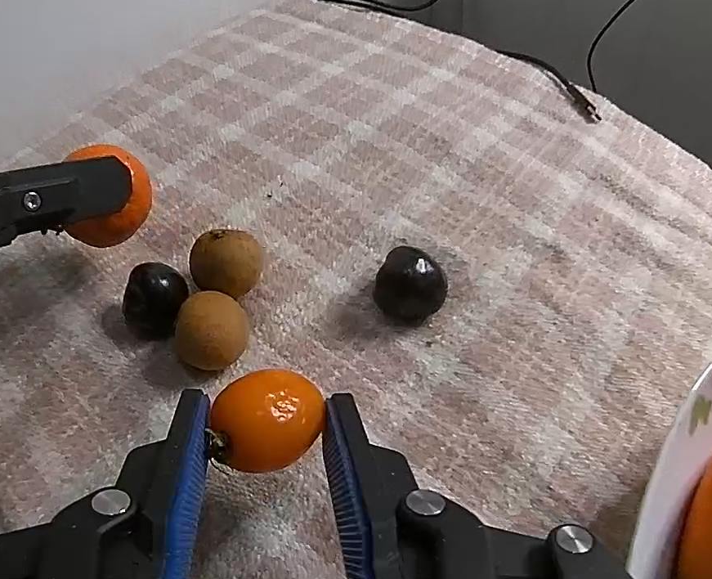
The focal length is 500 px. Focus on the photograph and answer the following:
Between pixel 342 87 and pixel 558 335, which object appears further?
pixel 342 87

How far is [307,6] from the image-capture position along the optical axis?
1.054ft

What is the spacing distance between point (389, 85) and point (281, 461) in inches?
8.31

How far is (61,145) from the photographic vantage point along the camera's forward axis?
0.760 ft

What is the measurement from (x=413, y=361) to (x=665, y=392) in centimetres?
9.9

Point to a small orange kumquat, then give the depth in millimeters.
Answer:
(268, 430), 119 millimeters

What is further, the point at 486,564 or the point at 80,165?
the point at 80,165

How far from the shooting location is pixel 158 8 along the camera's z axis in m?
0.282

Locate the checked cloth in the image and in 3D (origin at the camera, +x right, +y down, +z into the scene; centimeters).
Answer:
[422,132], at (3.4, -7.5, 23.6)

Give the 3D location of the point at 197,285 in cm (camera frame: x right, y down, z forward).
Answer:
(-5.5, -0.2, 17.1)

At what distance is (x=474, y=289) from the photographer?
185 millimetres

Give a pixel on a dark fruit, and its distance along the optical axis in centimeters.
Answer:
(156, 289), 15.8 centimeters

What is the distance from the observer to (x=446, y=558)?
0.219 feet

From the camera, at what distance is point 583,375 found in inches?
6.49

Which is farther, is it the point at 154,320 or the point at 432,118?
the point at 432,118

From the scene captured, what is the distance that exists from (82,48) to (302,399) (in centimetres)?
26.6

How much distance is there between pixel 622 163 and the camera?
9.10 inches

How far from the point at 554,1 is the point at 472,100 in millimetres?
317

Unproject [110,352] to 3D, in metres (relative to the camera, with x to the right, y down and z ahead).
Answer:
(-0.085, 0.022, 0.161)

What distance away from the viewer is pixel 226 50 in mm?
287
